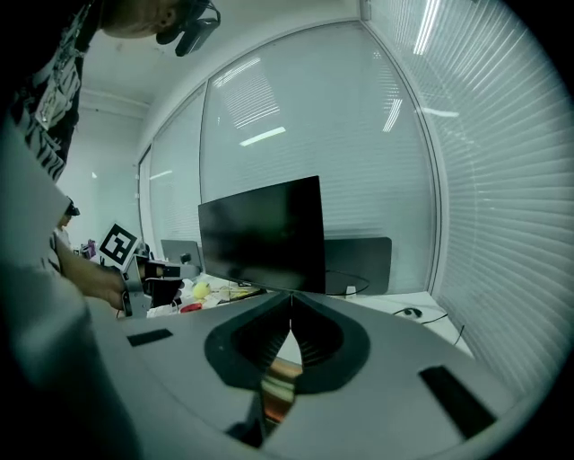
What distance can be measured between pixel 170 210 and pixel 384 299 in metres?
1.686

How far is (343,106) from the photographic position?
43.6 cm

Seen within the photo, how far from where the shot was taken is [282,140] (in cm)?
55.7

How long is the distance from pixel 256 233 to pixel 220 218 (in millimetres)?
203

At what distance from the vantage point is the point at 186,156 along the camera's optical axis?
86.3 cm

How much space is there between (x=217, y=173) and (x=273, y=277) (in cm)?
69.3

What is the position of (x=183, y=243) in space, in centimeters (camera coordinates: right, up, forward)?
(-85.3, -12.7, 91.9)

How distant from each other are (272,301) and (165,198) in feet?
5.397

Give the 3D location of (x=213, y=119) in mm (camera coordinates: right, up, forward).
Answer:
(-522, 744, 712)

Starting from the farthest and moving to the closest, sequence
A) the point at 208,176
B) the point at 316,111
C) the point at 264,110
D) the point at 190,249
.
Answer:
the point at 190,249
the point at 208,176
the point at 264,110
the point at 316,111

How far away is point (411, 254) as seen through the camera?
41.8 cm

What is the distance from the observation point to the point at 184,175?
890 millimetres

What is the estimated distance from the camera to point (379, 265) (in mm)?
436

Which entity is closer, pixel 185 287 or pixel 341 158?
pixel 341 158

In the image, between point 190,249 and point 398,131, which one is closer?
point 398,131

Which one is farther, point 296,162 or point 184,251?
point 184,251

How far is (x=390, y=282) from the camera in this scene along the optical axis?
456mm

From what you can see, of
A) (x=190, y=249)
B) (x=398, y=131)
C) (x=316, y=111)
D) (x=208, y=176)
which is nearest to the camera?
(x=398, y=131)

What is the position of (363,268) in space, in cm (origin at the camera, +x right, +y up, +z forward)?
(27.6, -15.0, 45.9)

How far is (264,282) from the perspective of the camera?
45.7cm

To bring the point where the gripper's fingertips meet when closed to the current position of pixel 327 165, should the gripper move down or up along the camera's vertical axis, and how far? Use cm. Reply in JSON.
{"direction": "up", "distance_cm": 30.3}

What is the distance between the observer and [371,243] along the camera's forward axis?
0.438 m

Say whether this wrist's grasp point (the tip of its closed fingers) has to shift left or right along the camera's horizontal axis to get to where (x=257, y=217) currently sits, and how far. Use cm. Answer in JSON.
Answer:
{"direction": "left", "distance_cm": 10.1}

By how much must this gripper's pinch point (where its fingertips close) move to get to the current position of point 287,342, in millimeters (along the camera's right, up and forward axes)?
(0, -278, 216)

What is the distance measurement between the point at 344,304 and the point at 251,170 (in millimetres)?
693

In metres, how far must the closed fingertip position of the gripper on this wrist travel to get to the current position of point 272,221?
0.331

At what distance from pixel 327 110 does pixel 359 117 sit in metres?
0.136
